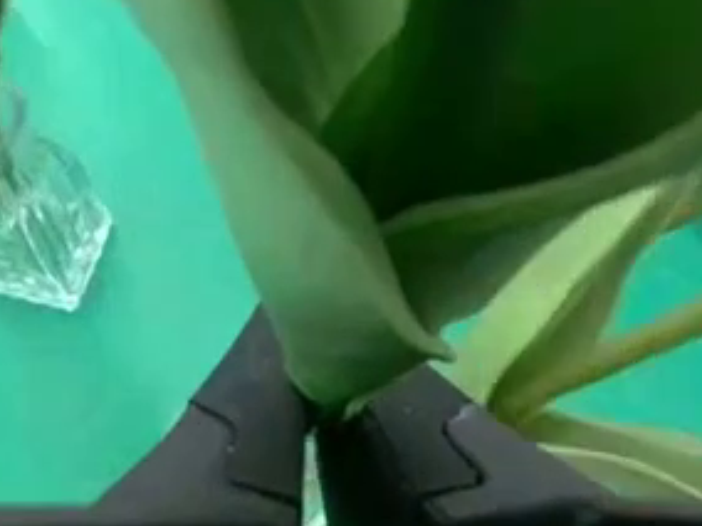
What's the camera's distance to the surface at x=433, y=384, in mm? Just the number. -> 82
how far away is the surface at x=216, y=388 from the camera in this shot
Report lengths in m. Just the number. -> 0.077
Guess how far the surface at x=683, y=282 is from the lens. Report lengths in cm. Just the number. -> 39.2
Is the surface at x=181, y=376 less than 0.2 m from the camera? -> no
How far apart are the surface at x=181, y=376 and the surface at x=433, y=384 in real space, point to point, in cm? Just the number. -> 28.5
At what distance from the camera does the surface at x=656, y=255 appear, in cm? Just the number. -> 39.7
